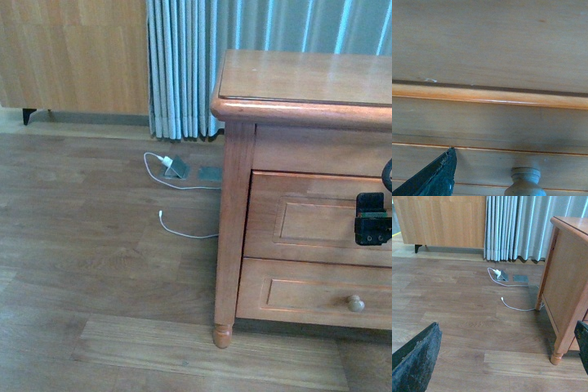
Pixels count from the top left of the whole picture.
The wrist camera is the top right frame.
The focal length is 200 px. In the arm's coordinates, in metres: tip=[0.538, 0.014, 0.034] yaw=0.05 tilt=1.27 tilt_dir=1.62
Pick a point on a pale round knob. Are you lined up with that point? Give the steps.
Pale round knob: at (525, 192)
Going straight down, the gripper lands at: (534, 151)
Error right in the image ≈ -0.004 m
Error up in the image ≈ -0.011 m
Image right, in the arm's axes = (cos(yaw), sin(yaw)) = (cos(0.05), sin(0.05)) = (0.999, 0.050)
Image up, in the arm's axes = (-sin(yaw), cos(yaw)) = (-0.050, 0.999)
Move = error right × image right + error up × image up = -0.004 × (0.999, 0.050) + (-0.011) × (-0.050, 0.999) = (-0.003, -0.011) m
Target = tip + move = (0.538, 0.014) + (-0.003, -0.011) = (0.535, 0.003) m
Length of the move = √((-0.003)² + (-0.011)²) = 0.011 m
Lined up (within 0.02 m)? 0.011 < 0.02, so yes
